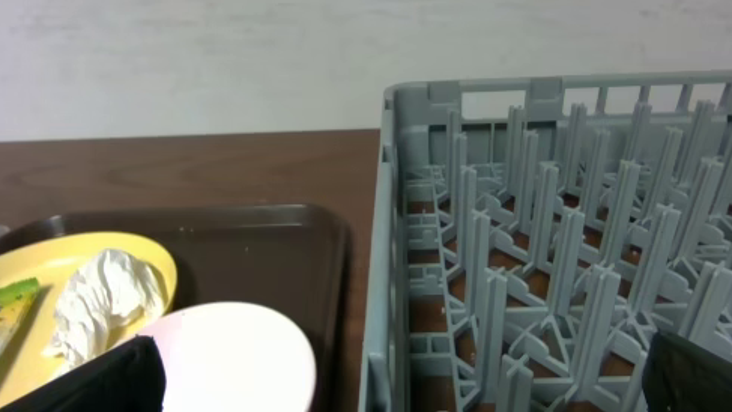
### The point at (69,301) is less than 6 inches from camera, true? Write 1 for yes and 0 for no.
0

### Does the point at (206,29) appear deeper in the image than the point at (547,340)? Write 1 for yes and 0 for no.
1

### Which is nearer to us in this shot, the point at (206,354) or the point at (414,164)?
The point at (206,354).

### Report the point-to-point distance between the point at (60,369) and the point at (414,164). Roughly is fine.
12 inches.

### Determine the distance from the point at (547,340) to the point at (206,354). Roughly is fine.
8 inches.

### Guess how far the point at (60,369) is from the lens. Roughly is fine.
12 inches.

